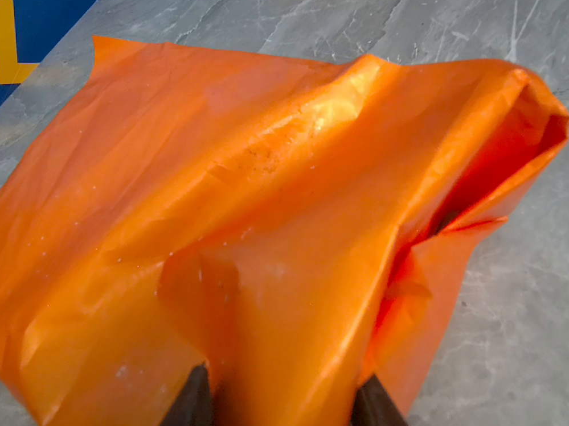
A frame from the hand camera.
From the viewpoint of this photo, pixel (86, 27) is 375 mm away.
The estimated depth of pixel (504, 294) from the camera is 155 mm.
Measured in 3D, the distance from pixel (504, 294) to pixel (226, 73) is 143 mm.
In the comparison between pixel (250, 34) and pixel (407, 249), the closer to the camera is pixel (407, 249).
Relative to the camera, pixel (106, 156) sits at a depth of 150 mm.
